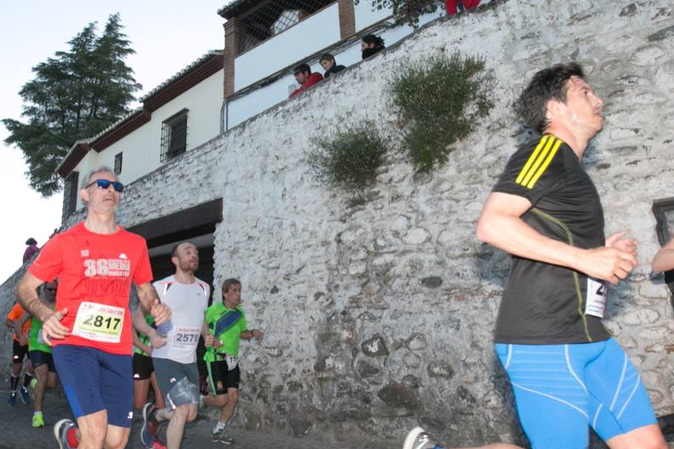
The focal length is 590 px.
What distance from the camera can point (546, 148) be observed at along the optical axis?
2.29 meters

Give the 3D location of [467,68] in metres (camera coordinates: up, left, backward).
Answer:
(1.72, -1.43, -6.56)

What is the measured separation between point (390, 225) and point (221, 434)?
3.14 m

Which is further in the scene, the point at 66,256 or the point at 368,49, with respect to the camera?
the point at 368,49

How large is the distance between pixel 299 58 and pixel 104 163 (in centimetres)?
1259

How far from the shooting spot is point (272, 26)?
626 inches

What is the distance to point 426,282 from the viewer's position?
640cm

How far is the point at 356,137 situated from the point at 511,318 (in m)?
5.29

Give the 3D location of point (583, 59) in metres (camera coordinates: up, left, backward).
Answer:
(1.61, -2.39, -5.86)

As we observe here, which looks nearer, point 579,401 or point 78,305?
point 579,401

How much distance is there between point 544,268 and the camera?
7.31 feet

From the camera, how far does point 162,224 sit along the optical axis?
35.1 feet

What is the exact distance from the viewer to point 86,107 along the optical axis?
30.0 metres

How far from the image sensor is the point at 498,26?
21.4 ft

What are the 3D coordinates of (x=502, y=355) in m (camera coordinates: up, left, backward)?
(-0.49, -0.62, -2.25)

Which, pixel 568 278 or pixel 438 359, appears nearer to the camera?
pixel 568 278

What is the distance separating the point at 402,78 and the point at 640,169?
2.85 meters

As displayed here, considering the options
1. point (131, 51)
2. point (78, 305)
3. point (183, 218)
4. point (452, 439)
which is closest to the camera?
point (78, 305)

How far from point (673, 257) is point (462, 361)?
2.95m

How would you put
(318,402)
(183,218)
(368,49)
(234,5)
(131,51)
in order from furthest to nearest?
(131,51) > (234,5) > (183,218) > (368,49) > (318,402)

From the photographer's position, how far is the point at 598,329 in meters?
2.20

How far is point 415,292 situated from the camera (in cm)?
647

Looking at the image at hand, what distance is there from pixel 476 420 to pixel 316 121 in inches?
173
